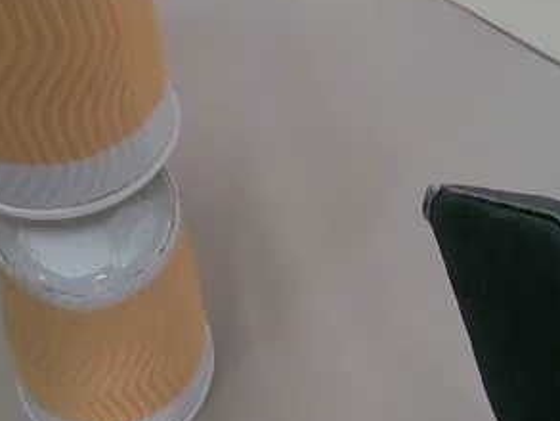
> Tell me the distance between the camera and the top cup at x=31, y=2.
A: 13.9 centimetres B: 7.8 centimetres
A
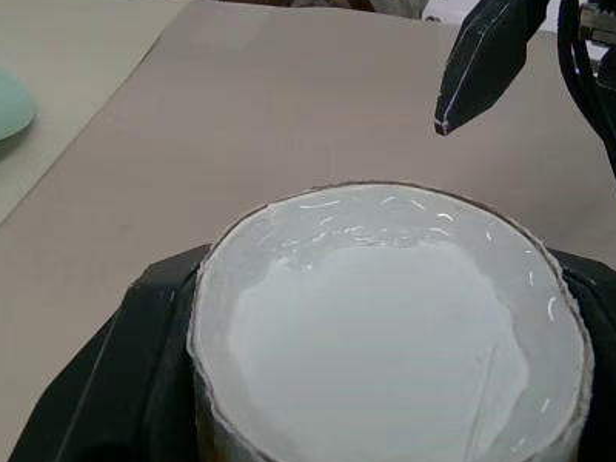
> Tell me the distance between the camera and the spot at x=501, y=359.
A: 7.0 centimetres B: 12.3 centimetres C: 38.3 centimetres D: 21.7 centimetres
A
